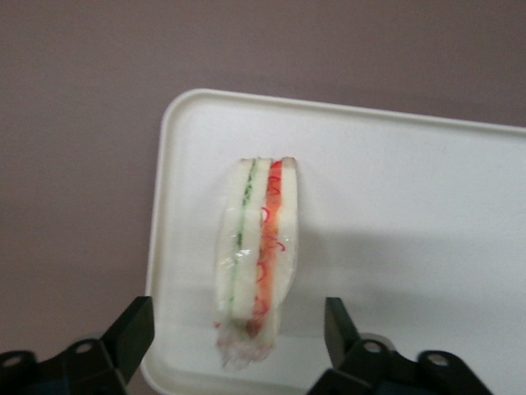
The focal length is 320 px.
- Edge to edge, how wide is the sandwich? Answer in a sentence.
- It's about 4.9 cm across.
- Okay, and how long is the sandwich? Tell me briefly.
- Estimated 14.4 cm.
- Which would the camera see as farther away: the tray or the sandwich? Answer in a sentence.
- That would be the tray.
